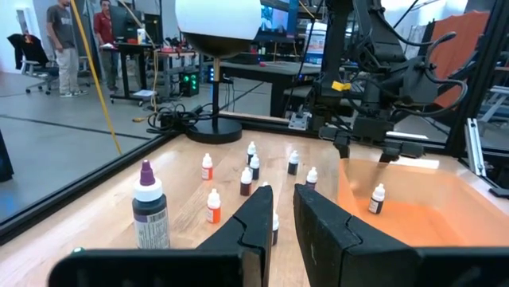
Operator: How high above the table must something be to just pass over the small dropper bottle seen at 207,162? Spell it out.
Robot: four centimetres
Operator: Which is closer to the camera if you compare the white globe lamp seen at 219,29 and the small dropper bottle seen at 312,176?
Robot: the small dropper bottle
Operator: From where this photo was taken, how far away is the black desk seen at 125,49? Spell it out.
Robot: three hundred ninety centimetres
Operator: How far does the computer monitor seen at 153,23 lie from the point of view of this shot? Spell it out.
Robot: four hundred sixteen centimetres
